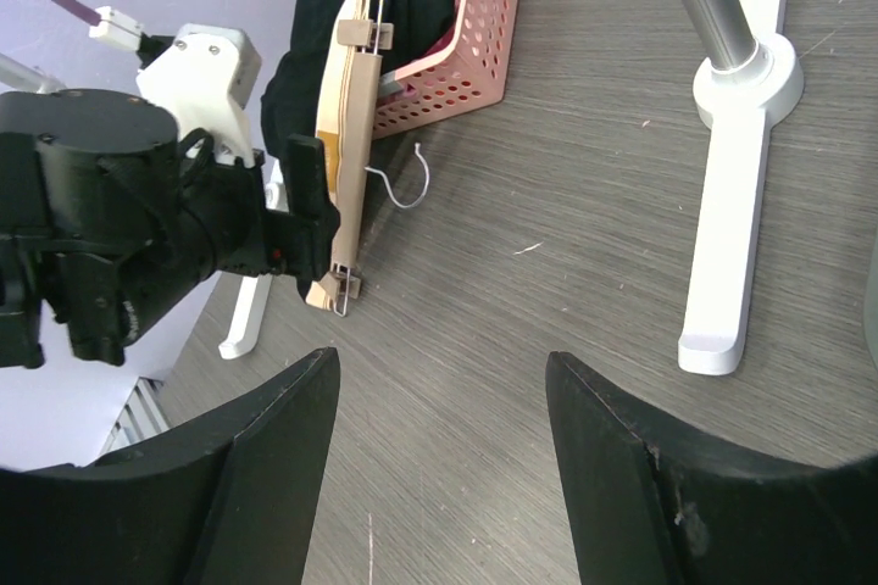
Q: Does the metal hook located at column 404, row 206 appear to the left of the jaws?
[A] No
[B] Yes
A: B
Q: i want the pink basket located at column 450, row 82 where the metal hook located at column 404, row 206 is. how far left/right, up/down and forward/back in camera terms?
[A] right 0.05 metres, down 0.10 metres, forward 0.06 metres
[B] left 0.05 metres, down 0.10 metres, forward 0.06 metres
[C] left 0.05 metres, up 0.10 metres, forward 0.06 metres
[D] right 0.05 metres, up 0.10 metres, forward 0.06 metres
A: B
